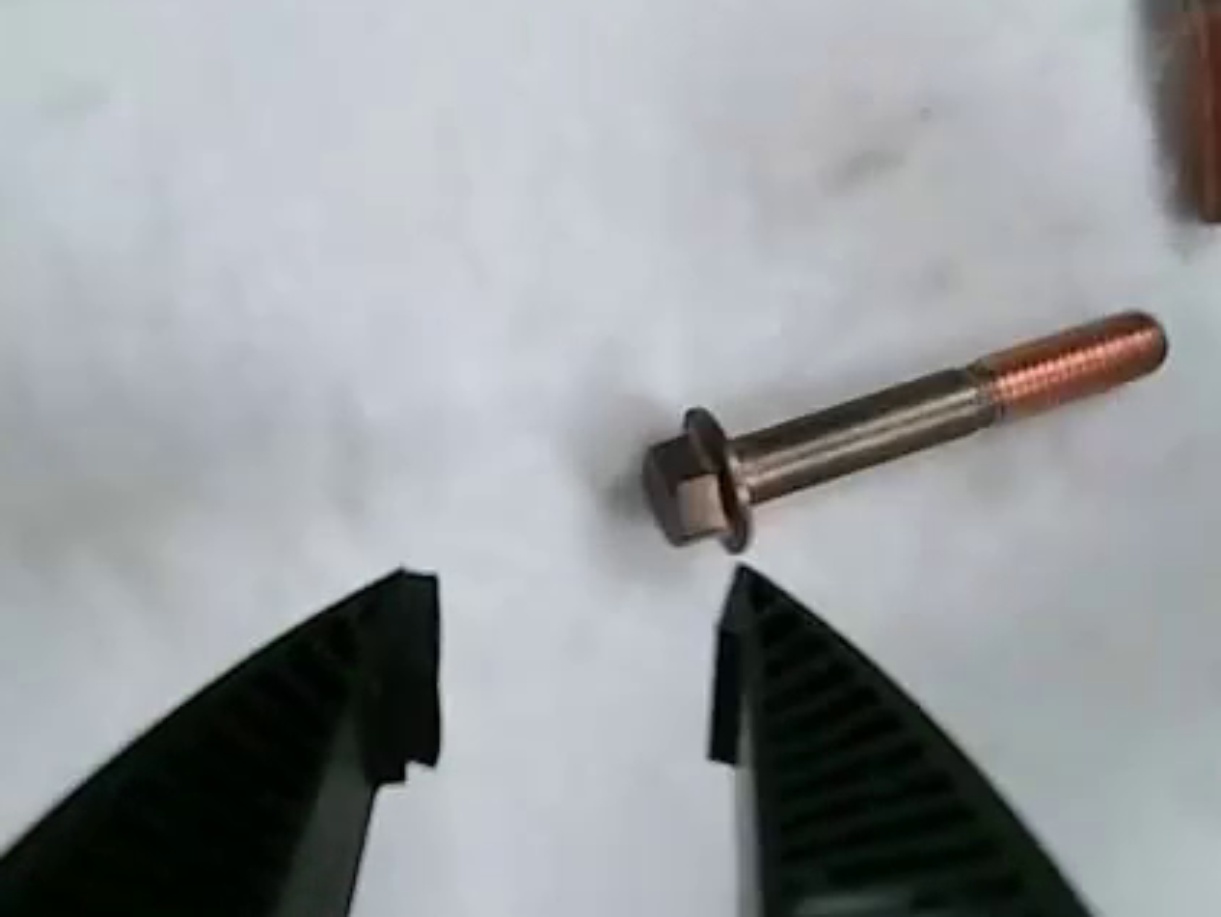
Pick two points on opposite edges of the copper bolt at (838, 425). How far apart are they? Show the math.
Real size ≈ 6.4 cm
Opposite edges: (652, 507), (1055, 332)
Apparent size = √((1055 - 652)² + (507 - 332)²) = 439 px
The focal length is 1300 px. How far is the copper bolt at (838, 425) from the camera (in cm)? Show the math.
Depth = focal length · real size / apparent size = 1300 · 6.4 / 439 = 19.0 cm
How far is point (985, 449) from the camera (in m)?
0.190
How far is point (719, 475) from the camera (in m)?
0.178
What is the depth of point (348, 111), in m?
0.189
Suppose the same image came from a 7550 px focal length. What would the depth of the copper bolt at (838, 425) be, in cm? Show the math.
Depth = focal length · real size / apparent size = 7550 · 6.4 / 439 = 110.1 cm
